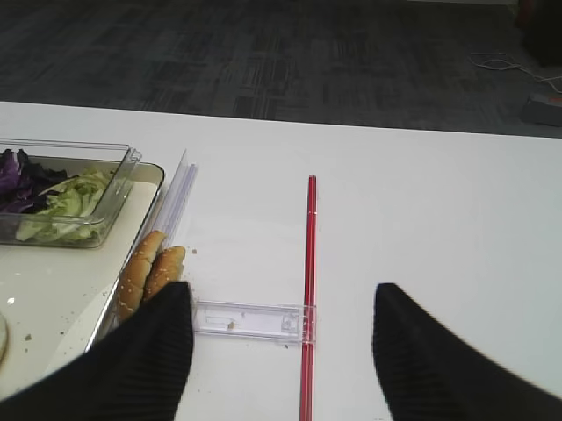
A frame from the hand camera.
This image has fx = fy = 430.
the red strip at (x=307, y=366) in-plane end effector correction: Right by 0.023 m, down by 0.203 m
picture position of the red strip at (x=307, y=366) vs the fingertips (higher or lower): Lower
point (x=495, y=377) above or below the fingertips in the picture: Below
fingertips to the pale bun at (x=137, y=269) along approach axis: 0.199 m
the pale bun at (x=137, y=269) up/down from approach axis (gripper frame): Down by 0.105 m
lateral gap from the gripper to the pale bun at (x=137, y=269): Left by 0.115 m
